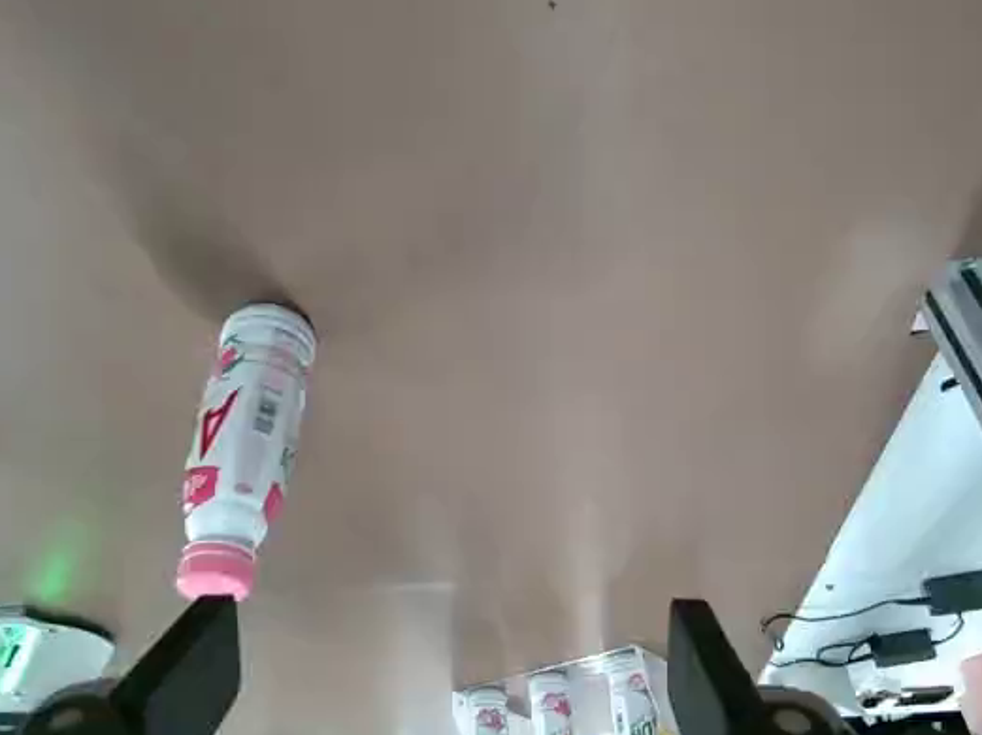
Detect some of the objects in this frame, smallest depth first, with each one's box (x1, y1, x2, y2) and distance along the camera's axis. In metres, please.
white pink plastic bottle: [175, 303, 317, 601]; 0.433 m
black power adapter: [867, 628, 937, 667]; 1.078 m

